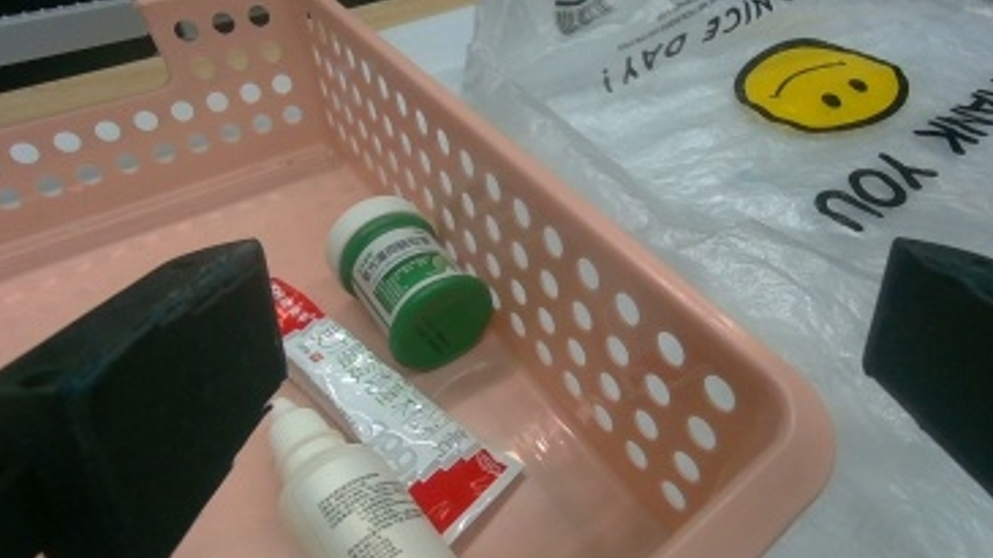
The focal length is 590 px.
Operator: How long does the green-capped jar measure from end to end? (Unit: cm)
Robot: 6.6 cm
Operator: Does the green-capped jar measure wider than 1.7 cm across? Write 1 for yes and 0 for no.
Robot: 1
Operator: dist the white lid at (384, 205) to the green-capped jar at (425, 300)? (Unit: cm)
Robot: 4.6 cm
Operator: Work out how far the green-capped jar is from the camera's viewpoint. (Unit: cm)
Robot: 19.0 cm
